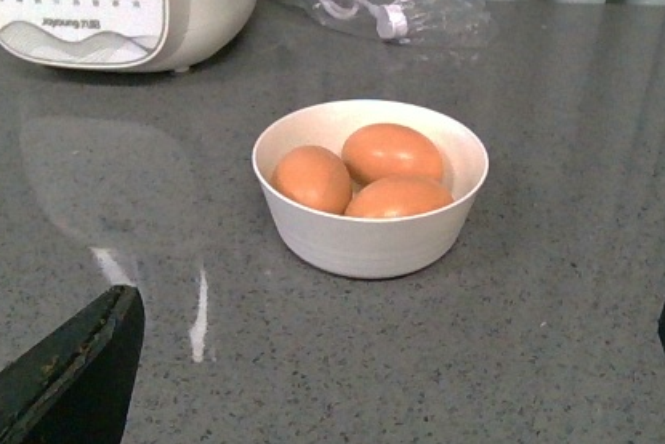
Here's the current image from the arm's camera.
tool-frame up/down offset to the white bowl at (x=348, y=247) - Down: 11.0 centimetres.
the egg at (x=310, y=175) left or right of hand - Left.
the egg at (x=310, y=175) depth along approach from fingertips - 19.4 centimetres.
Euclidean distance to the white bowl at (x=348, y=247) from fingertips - 19.1 centimetres.
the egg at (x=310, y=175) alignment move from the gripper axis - Left: 2.2 centimetres, then down: 9.5 centimetres.
